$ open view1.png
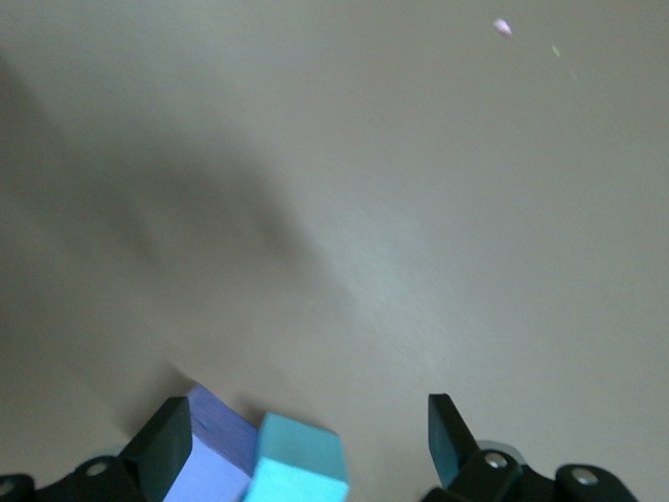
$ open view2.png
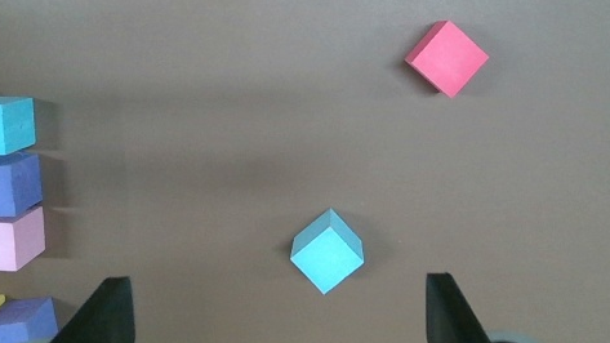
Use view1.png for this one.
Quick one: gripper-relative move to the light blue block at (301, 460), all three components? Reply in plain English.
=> I'd say 1.2 cm left, 9.4 cm down and 9.9 cm forward.
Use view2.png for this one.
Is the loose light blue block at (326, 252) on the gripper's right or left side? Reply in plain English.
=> That's right.
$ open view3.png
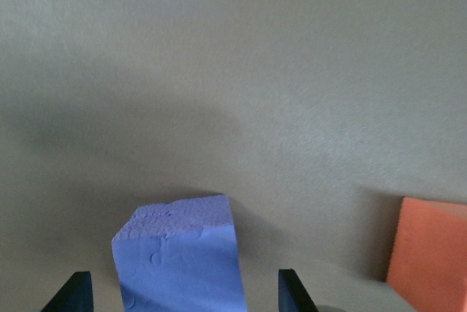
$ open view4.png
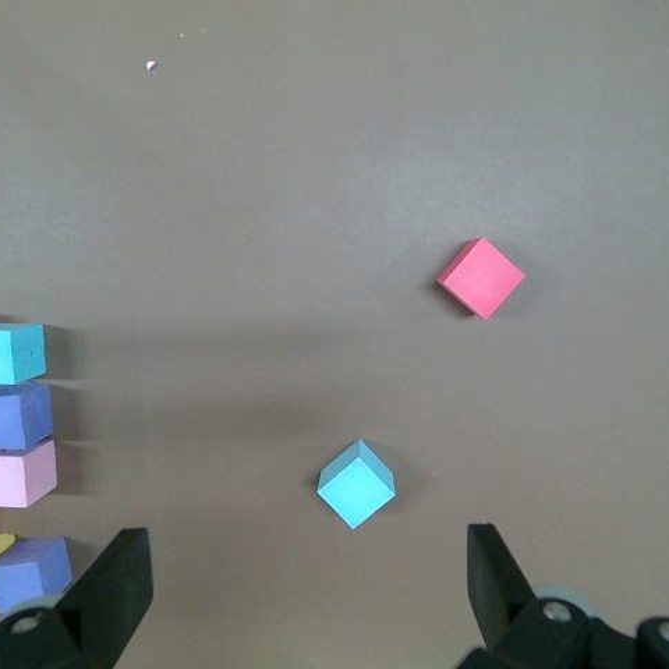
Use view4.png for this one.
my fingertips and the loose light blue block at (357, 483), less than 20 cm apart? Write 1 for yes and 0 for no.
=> 0
